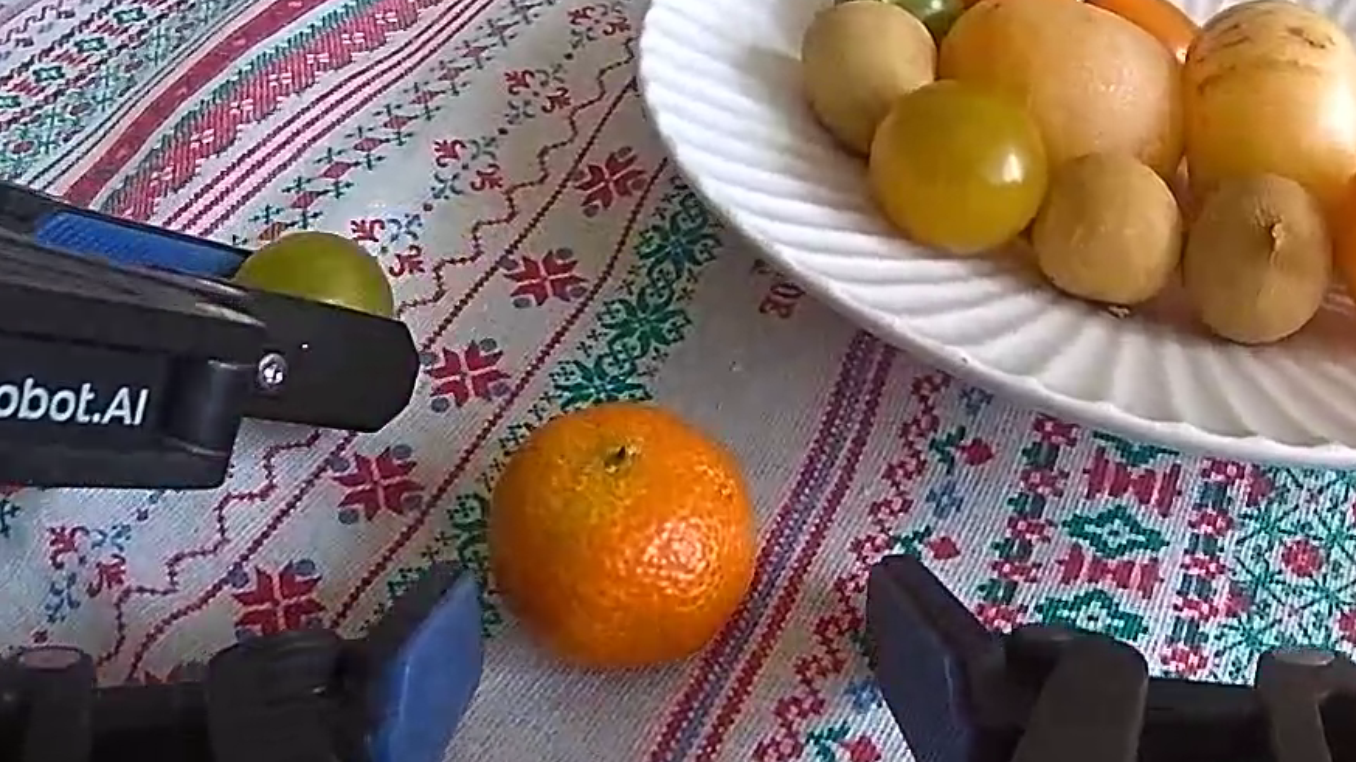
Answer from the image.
Question: width check, the orange located at column 622, row 526 vs 20 mm: is it wider
(yes/no)
Answer: Yes.

Question: What is the distance between the orange located at column 622, row 526 and the patterned cloth located at column 373, row 36, measured point to point (mm)?
Answer: 208 mm.

Question: Need the farther of the patterned cloth located at column 373, row 36 and the white ribbed plate located at column 1339, row 393 from the camera.
Answer: The patterned cloth.

